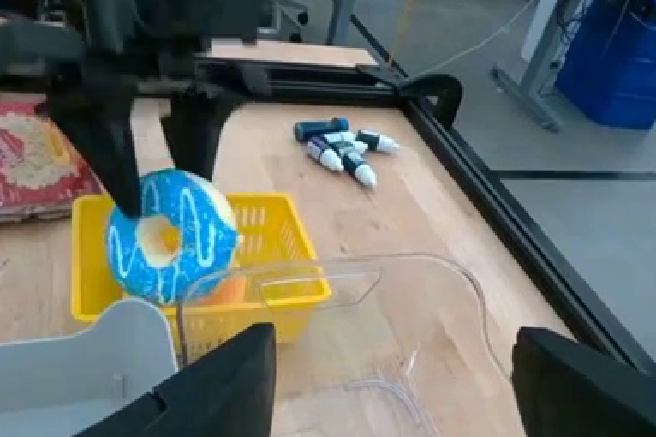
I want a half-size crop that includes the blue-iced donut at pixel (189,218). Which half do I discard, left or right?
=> Right
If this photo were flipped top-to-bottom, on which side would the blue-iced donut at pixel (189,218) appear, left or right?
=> Left
